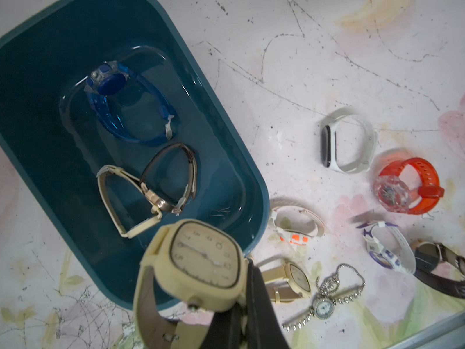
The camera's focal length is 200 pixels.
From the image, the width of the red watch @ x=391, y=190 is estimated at 76 millimetres.
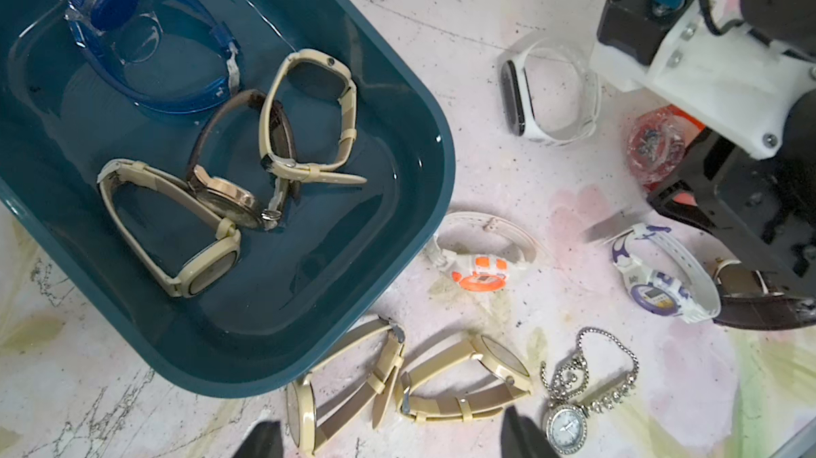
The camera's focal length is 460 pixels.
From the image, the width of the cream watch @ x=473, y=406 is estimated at 41 millimetres.
